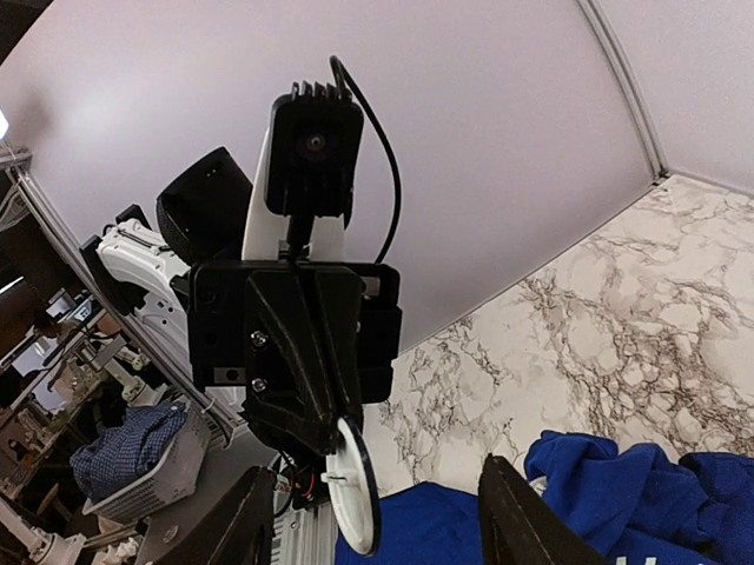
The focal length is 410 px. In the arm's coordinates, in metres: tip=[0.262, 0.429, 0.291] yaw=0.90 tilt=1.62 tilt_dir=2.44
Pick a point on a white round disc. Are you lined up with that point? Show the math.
White round disc: at (349, 477)
Where the gripper would land if lowered straight down: (372, 485)
Error right in the picture ≈ -0.007 m
Error up in the picture ≈ 0.006 m
Picture right, in the arm's axes = (cos(yaw), sin(yaw)) = (cos(0.90), sin(0.90)) = (0.622, 0.783)
Picture up, in the arm's axes = (-sin(yaw), cos(yaw)) = (-0.783, 0.622)
Move = error right × picture right + error up × picture up = -0.007 × (0.622, 0.783) + 0.006 × (-0.783, 0.622) = (-0.009, -0.002) m
Target = tip + move = (0.262, 0.429) + (-0.009, -0.002) = (0.253, 0.427) m
Distance to move = √((-0.009)² + (-0.002)²) = 0.009 m
Lined up (within 0.02 m)? 0.009 < 0.02, so yes
